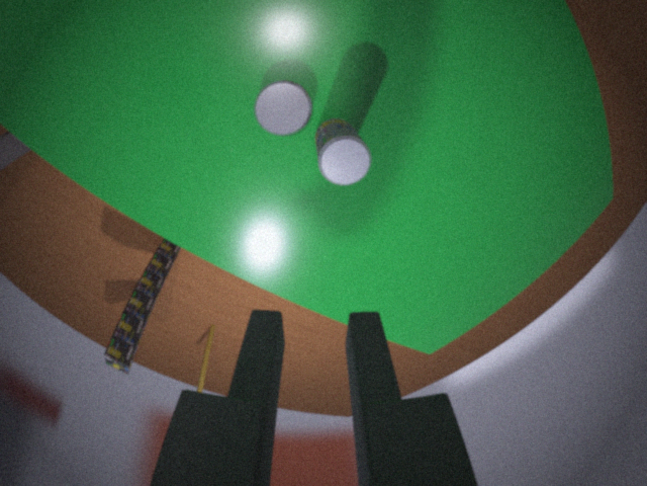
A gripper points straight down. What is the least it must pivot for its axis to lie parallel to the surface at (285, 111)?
90 deg.
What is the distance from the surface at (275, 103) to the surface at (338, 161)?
5.3 inches.
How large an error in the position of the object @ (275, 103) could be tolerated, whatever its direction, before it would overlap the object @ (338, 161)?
0.9 inches.
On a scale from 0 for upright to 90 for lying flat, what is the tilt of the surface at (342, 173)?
90 deg.
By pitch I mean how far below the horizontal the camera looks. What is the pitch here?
51 deg.
